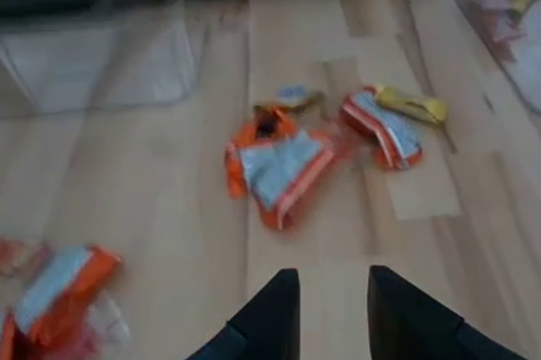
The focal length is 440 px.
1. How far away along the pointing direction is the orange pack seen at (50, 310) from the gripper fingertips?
Still 4.1 inches.
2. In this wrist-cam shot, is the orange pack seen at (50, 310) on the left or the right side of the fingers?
The answer is left.
